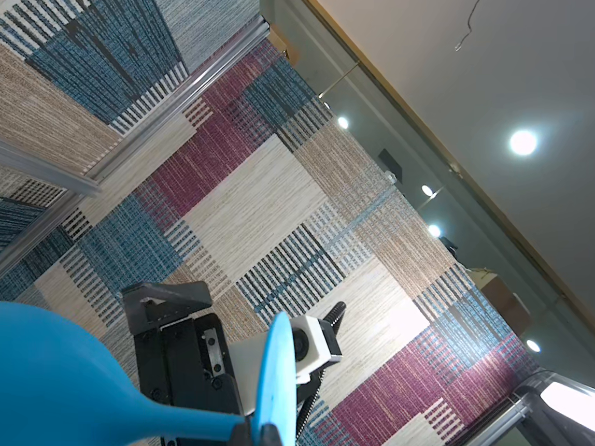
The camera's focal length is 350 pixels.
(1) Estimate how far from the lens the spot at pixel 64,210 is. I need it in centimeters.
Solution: 82.1cm.
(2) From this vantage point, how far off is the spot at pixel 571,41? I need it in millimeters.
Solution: 1616mm.
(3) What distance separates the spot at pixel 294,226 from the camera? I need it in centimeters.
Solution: 84.4cm.
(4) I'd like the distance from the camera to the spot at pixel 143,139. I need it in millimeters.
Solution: 839mm.
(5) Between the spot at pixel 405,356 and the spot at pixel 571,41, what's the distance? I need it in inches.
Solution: 60.3in.
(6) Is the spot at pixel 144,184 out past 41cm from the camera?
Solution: Yes.
